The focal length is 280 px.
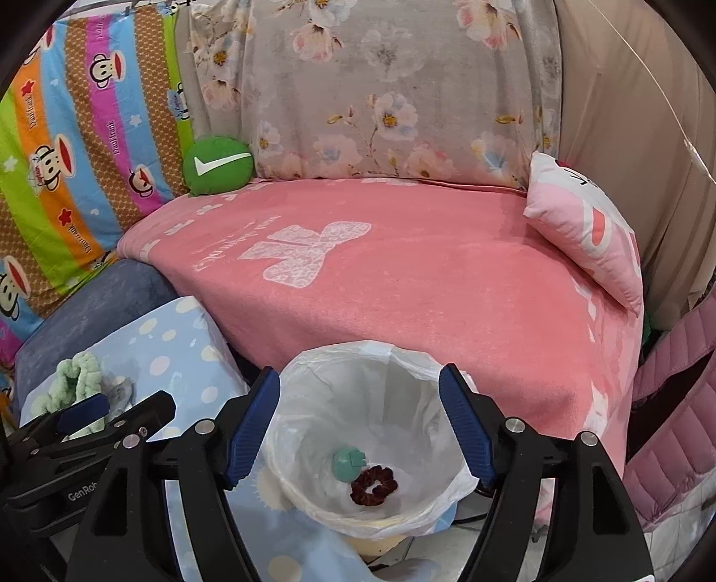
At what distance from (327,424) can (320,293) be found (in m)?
0.218

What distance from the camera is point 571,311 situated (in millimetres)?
364

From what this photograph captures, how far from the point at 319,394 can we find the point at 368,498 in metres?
0.229

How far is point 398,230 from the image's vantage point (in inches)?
23.75

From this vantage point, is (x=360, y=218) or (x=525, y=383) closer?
(x=525, y=383)

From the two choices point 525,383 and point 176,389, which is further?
point 176,389

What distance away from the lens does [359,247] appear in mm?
556

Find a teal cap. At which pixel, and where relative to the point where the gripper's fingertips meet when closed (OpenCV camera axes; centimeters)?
(347, 464), offset (-2.4, 25.8, 31.2)

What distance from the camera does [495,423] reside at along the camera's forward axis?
7.6 cm

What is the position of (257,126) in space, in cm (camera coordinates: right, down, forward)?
(-44.4, -75.5, 97.3)

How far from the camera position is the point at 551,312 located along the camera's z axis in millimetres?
364

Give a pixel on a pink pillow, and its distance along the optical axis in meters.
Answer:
[586,233], 0.409 meters

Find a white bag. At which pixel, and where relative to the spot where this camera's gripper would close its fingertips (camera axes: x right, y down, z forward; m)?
(403, 381), offset (0.059, 0.074, 0.242)

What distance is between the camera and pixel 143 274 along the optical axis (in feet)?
2.282

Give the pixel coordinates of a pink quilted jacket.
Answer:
(671, 403)

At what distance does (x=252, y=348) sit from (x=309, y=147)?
824 mm

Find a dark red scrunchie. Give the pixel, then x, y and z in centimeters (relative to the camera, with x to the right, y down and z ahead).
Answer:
[374, 486], at (2.7, 34.1, 42.9)

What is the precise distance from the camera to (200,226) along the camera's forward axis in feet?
2.510

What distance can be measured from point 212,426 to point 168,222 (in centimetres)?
109.3

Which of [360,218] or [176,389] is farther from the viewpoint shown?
[360,218]

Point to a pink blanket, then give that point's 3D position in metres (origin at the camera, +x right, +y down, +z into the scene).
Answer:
(403, 269), at (0.077, -0.056, 0.486)

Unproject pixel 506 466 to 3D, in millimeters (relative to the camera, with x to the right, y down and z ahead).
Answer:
(41, 47, 60)

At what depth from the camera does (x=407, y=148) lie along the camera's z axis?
82.5cm
